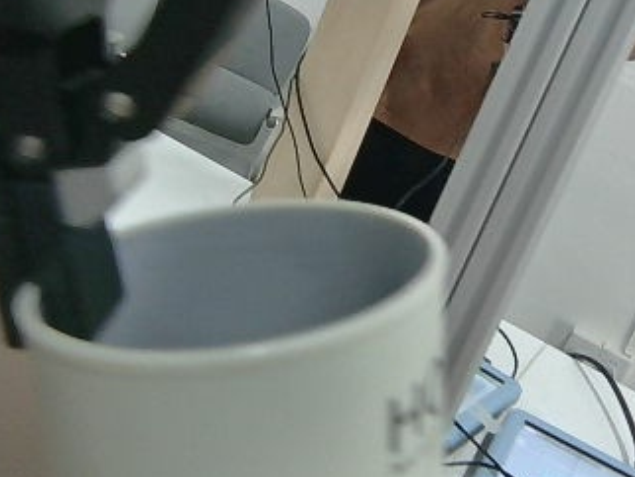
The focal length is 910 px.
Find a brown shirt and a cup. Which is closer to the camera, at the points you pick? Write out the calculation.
Brown shirt: at (452, 50), depth ≈ 156.5 cm
Cup: at (241, 430), depth ≈ 13.6 cm
Depths: 13.6 < 156.5
Answer: cup
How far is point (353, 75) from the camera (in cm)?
126.4
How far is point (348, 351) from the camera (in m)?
0.14
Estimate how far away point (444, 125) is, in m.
1.59
